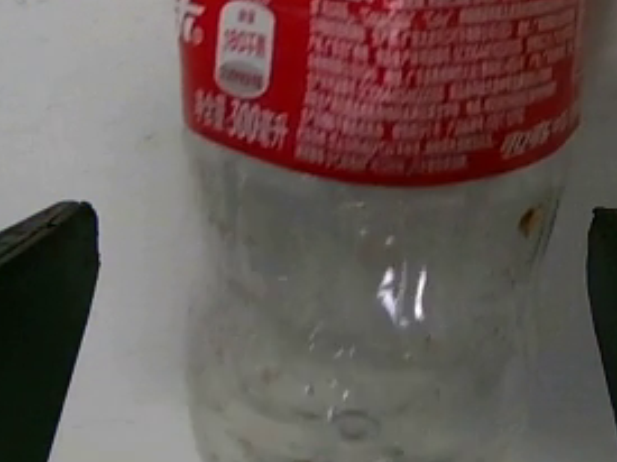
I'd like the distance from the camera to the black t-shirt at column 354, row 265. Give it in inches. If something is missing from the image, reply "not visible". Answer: not visible
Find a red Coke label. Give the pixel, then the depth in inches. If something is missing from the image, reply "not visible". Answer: column 382, row 75, 4.3 in
